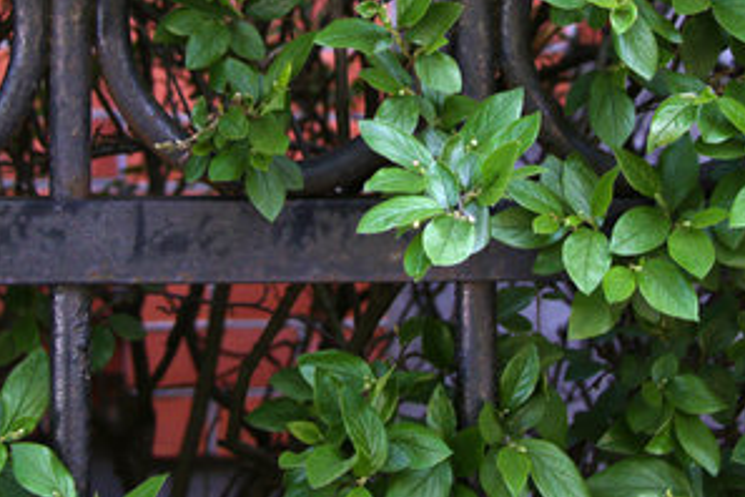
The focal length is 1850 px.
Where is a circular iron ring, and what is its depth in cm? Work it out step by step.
Position in the image: (141, 91)
Edge pixels: (96, 28), (380, 159)
Span in pixels = sqrt((380 - 96)^2 + (159 - 28)^2) = 313 px
Physical span ≈ 15.5 cm
Depth = focal length * physical span / span in pixels = 1850 * 15.5 / 313 = 91.6 cm
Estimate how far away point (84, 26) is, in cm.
92.8
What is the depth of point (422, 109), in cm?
89.2
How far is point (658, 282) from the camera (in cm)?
87.8
